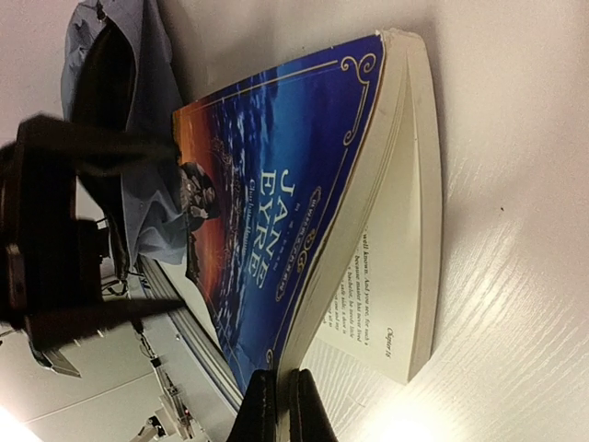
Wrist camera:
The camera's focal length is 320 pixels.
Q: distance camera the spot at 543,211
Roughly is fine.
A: 9 cm
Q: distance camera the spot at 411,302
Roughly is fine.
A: 12 cm
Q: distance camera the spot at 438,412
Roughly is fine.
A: 14 cm
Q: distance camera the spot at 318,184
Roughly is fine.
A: 10 cm
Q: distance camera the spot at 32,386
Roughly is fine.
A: 116 cm
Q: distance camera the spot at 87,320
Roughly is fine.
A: 12 cm
